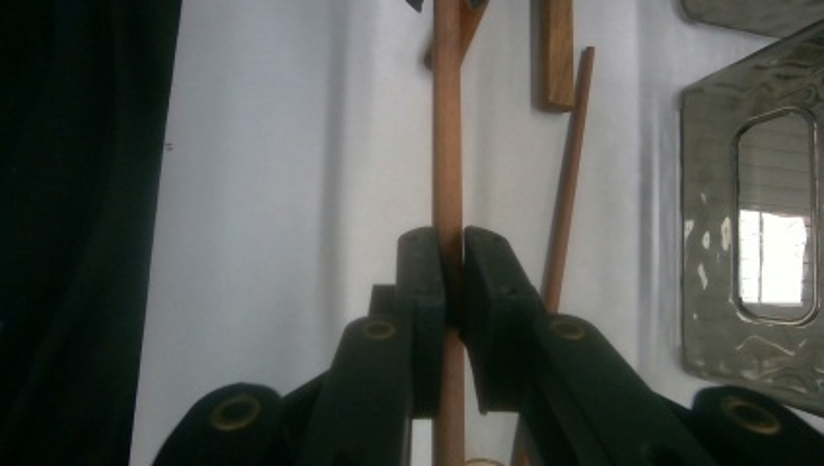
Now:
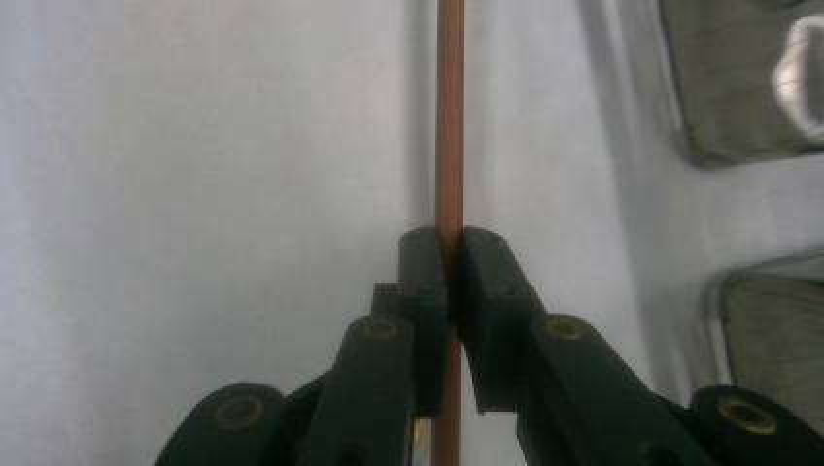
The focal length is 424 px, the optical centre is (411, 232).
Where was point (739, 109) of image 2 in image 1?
[717, 354]
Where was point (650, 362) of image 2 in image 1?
out of view
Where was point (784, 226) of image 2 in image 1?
hidden
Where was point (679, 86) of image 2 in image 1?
[683, 322]
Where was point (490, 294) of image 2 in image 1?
on the gripper
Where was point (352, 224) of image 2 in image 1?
hidden
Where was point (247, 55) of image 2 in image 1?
hidden
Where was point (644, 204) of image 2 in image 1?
[650, 386]
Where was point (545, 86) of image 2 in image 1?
[611, 301]
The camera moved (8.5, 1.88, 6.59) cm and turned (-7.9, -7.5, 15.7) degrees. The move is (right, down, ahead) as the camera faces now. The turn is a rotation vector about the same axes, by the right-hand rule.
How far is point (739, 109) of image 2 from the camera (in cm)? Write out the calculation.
Match in image 1: (717, 354)
Lens distortion: small
Corrected for the turn = (717, 354) rotated by (7.9, 7.5, -15.7) degrees = (820, 201)
Parallax in y = 201 - 109 = 92 px
Pixels from centre = 201 - 232 = -31 px
Depth = (focal length × move down - pixels from centre × move ahead) / parallax = (424 × 1.88 - (-31) × 6.59) / 92 = (797.12 - (-204.29)) / 92 = 1001.41 / 92 = 10.9 cm
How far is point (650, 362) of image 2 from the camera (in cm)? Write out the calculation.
Match in image 1: out of view, so can't triangulate
Depth by eye ≈ 13.0 cm
